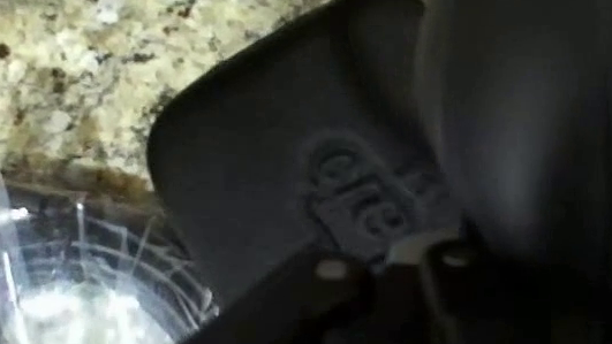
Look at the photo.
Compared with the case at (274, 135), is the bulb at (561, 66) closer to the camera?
Yes
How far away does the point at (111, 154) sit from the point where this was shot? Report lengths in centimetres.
29.7 cm
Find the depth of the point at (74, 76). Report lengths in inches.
11.8 in
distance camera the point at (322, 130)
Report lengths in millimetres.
231 mm
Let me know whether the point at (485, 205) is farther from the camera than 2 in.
Yes
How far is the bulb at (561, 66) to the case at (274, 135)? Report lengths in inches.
4.8 in
